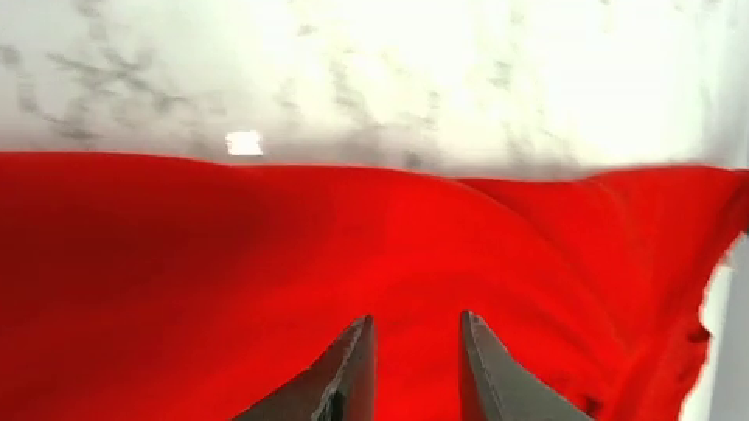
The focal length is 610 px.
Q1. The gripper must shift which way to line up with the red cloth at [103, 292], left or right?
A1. Confirmed: left.

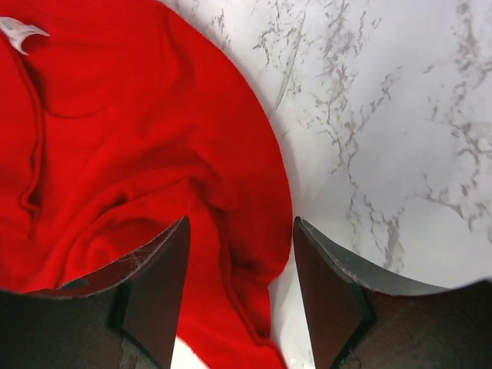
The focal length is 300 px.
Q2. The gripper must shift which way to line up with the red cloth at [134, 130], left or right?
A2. Confirmed: left.

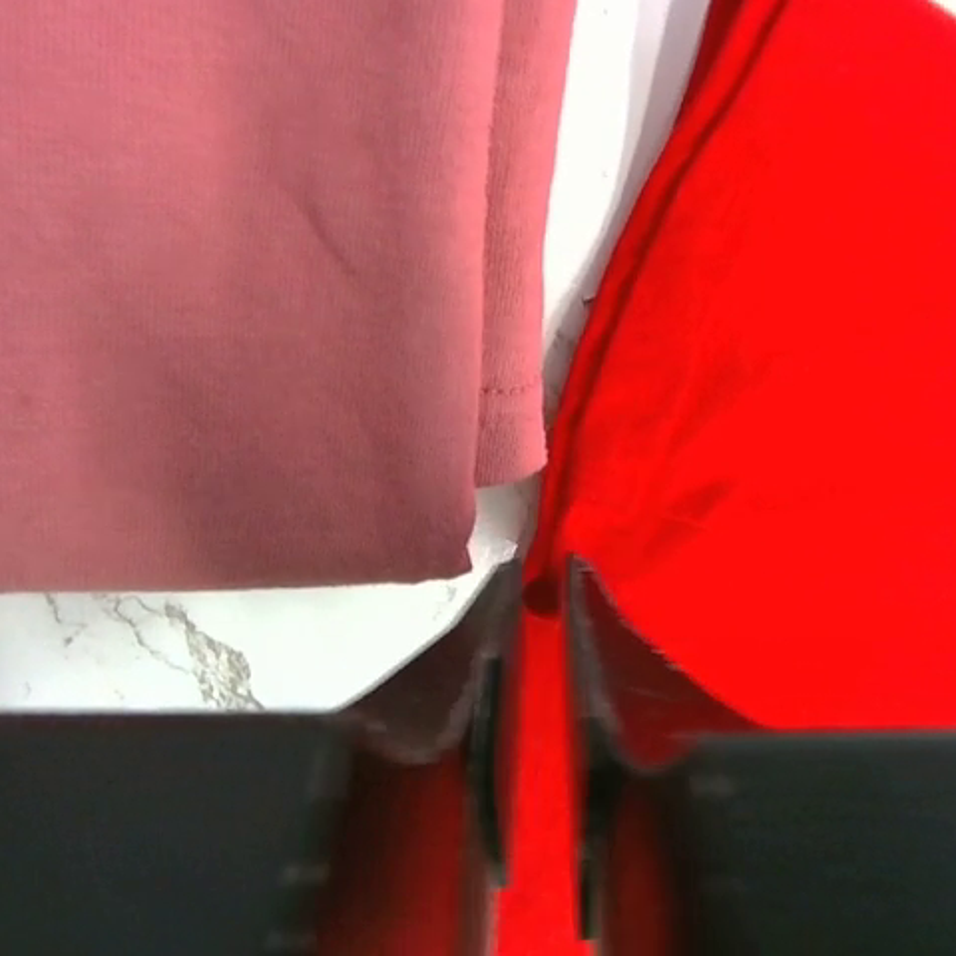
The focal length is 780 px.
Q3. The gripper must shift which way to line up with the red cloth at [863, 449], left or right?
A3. Confirmed: right.

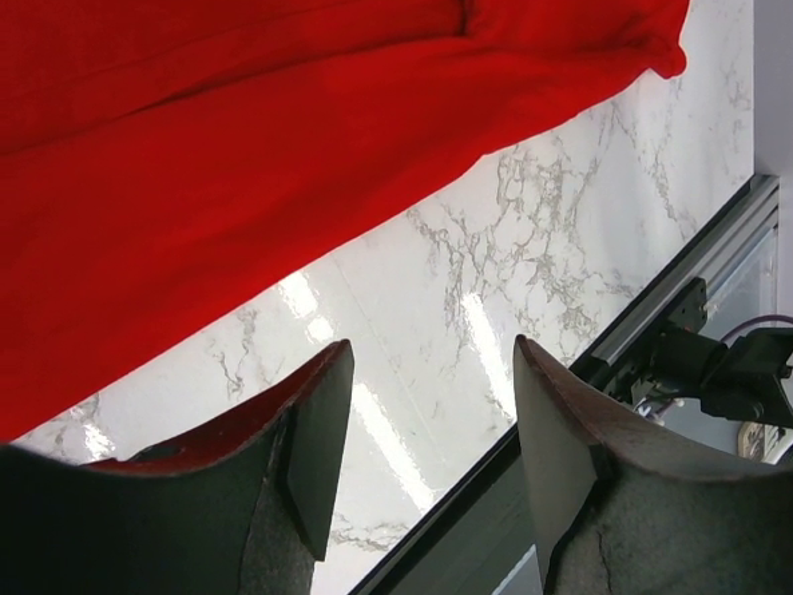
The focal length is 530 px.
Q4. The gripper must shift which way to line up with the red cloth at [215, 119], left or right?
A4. Confirmed: left.

